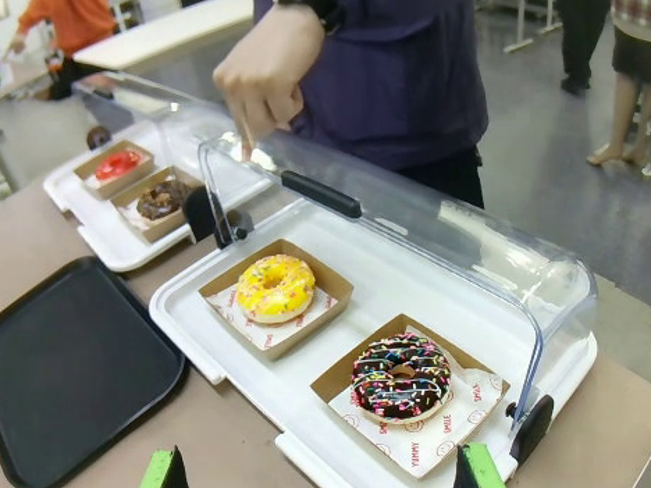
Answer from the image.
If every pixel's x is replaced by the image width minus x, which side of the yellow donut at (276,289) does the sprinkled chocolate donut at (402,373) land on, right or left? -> Left
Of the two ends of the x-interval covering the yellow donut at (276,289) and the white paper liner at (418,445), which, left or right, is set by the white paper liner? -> Right
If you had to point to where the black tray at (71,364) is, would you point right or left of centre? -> Left
